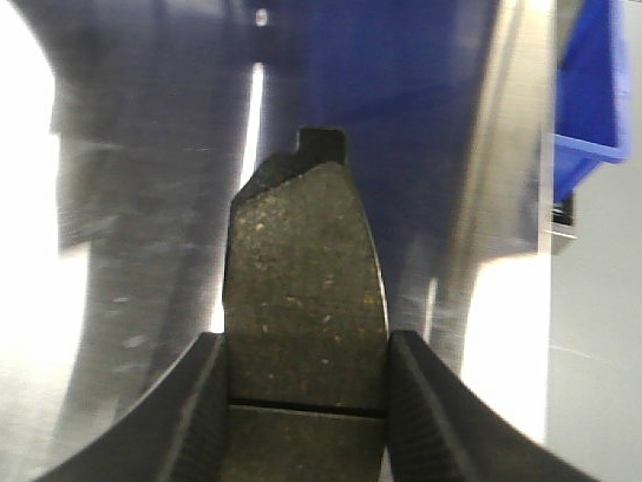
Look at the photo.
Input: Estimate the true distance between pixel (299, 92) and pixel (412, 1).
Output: Around 111 millimetres
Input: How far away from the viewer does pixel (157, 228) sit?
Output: Around 335 millimetres
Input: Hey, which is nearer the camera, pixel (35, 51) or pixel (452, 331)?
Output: Pixel (452, 331)
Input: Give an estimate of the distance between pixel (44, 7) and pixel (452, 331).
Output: Around 351 millimetres
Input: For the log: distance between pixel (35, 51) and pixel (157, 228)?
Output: Around 161 millimetres
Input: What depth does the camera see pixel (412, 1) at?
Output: Around 419 millimetres
